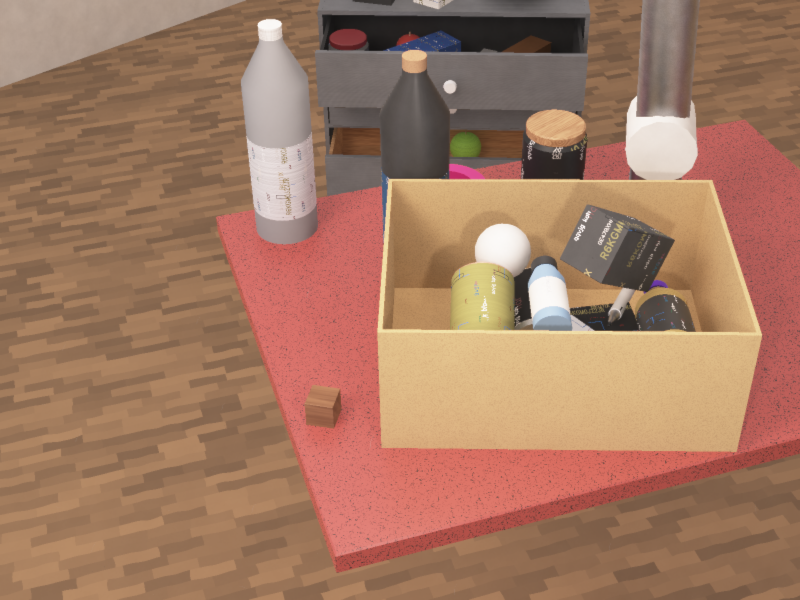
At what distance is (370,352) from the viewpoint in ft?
4.925

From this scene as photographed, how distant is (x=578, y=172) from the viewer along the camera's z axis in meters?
1.677

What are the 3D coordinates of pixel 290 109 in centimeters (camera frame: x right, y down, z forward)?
(-14.2, -24.7, 156.4)

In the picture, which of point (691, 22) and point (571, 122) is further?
point (571, 122)

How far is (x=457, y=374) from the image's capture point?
1.298m

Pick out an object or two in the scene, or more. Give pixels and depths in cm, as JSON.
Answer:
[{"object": "bottle", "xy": [279, 140], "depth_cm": 158.6}, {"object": "ball", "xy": [504, 248], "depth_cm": 140.4}]

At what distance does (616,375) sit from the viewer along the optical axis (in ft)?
4.237

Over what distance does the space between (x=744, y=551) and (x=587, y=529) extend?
0.305 meters

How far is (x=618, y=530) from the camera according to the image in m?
2.402

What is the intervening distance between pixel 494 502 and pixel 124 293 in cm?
192.7

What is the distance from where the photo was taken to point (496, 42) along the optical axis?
109.02 inches

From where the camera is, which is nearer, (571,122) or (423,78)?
(423,78)

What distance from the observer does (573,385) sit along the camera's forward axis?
1302 millimetres

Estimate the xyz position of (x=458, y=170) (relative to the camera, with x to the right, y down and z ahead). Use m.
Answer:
(0.085, -0.187, 1.744)

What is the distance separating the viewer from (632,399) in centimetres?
131.2

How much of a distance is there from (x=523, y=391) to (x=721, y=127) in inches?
32.02

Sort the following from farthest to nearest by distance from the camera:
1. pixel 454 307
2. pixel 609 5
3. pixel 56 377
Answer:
pixel 609 5 → pixel 56 377 → pixel 454 307

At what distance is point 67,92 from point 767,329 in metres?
2.904
